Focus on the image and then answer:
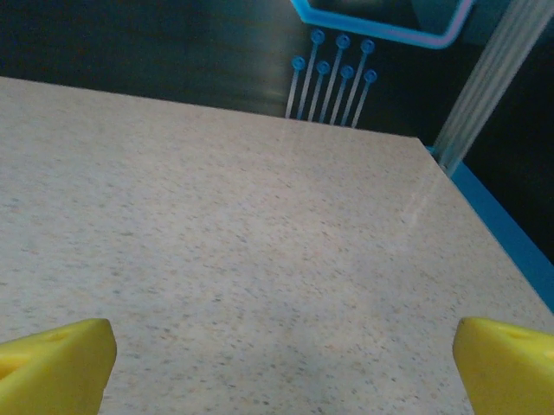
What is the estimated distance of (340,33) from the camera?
46.7cm

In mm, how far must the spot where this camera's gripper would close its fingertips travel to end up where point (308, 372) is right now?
160

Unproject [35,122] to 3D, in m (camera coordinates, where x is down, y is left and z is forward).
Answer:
(-0.106, 0.290, 0.401)

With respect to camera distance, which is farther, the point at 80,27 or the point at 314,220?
the point at 80,27

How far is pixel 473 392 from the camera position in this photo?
0.086 meters

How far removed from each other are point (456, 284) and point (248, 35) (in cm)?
40.2

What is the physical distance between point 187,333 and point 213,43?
391mm

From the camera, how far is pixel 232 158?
1.380ft

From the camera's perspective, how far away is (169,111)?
0.483m

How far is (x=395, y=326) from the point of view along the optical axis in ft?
0.901

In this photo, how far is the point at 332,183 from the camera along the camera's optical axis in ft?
1.377

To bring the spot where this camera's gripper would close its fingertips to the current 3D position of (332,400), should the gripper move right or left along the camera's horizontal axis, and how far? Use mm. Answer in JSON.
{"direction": "right", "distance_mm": 34}

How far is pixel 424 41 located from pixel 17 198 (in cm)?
53.0

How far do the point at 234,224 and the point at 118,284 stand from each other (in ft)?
0.382

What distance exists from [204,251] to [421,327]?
0.194 meters

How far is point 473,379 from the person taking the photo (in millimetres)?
86

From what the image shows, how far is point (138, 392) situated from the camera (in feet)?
0.666

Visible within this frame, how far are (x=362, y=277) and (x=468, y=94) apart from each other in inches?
15.12

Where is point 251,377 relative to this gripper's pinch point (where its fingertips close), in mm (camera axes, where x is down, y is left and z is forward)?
(75, 19, 130)

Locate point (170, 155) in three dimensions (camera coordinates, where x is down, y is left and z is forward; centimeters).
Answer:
(-6.6, 12.7, 40.1)

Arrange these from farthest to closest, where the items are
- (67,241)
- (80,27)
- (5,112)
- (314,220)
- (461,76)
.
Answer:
(461,76)
(80,27)
(5,112)
(314,220)
(67,241)

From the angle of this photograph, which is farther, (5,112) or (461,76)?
(461,76)

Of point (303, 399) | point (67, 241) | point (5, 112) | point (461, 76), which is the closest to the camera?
point (303, 399)

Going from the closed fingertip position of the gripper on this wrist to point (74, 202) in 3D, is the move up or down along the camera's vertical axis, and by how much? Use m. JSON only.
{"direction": "up", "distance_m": 0.042}

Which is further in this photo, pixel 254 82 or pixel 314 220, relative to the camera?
pixel 254 82

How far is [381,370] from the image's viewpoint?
24.3 cm

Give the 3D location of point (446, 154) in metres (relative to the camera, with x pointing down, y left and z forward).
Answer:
(-0.094, -0.279, 0.559)
